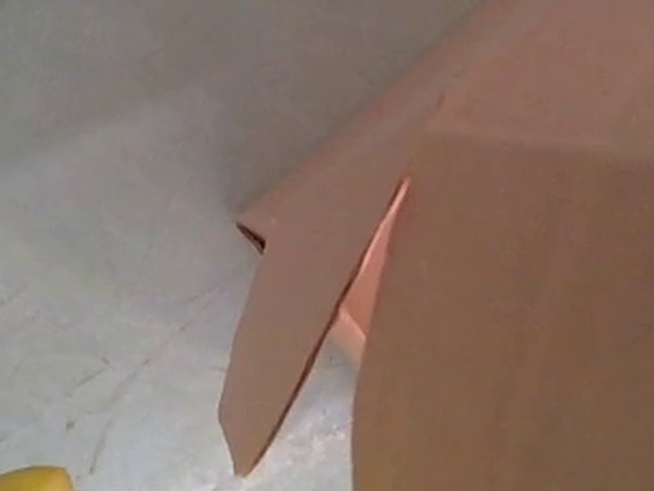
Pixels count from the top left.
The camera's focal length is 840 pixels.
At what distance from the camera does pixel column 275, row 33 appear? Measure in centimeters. 20cm
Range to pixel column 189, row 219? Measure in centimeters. 20cm
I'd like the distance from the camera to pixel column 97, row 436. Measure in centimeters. 20cm
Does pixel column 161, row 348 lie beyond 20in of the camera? no
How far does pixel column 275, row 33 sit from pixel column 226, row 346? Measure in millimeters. 76mm
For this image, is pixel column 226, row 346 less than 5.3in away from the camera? no
